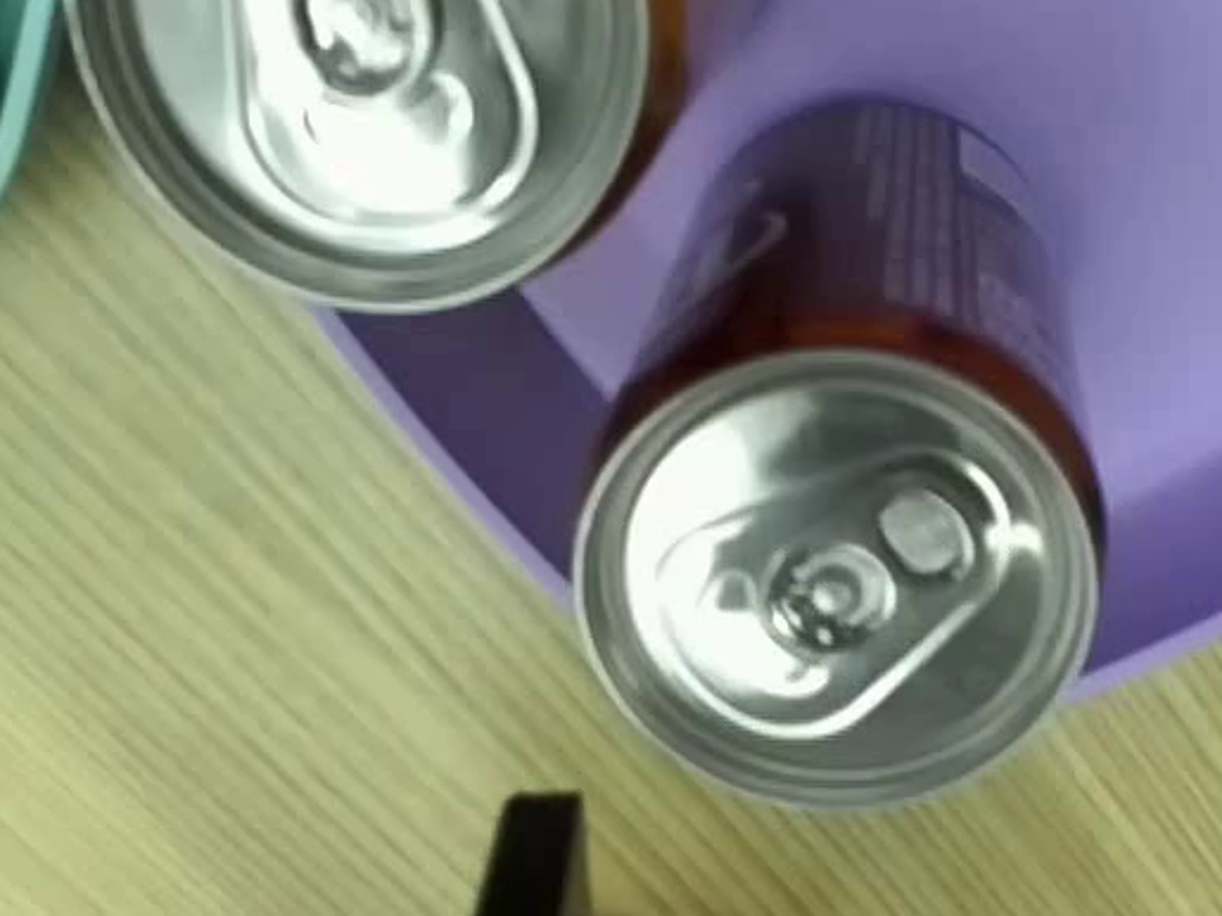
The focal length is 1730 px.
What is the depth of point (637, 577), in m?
0.18
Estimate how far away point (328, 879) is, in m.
0.34
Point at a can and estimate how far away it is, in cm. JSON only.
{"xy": [845, 506], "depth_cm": 17.4}
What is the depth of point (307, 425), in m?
0.29
